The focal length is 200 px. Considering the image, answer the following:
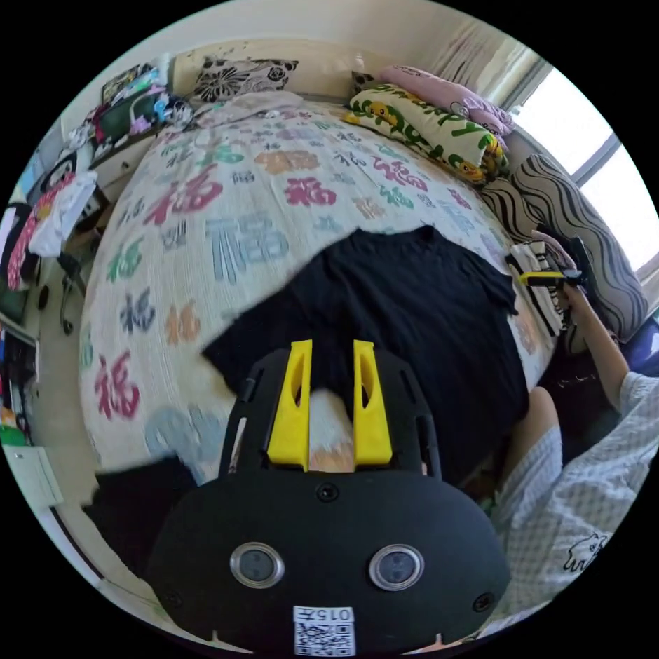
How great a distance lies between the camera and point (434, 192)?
1.970 feet

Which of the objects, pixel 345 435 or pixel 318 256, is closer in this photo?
pixel 345 435

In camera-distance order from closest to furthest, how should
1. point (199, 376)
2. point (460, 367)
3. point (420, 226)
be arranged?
point (199, 376) < point (460, 367) < point (420, 226)

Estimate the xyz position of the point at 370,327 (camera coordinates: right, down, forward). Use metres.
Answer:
(0.070, -0.004, 0.331)

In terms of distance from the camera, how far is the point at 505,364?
390mm

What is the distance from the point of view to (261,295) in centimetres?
31.8

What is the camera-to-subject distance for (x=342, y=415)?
29.0 centimetres

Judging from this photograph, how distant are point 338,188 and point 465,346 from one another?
1.668 ft

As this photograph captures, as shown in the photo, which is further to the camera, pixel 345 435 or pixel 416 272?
pixel 416 272

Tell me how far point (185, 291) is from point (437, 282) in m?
0.52

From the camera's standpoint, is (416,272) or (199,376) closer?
(199,376)

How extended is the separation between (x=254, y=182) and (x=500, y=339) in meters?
0.77

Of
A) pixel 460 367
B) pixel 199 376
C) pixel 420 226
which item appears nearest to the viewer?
pixel 199 376

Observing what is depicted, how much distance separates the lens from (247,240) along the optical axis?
350mm

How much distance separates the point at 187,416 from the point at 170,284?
233 mm

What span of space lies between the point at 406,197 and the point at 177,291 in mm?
661

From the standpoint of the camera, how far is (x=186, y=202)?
1.140 ft

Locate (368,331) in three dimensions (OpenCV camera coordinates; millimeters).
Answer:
(65, 3, 322)

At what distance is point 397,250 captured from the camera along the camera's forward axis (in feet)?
1.36

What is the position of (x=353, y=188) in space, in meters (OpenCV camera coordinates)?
(0.067, -0.396, 0.474)

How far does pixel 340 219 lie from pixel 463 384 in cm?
45.4

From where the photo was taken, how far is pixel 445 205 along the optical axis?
0.58 m

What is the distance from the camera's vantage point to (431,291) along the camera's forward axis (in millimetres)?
398
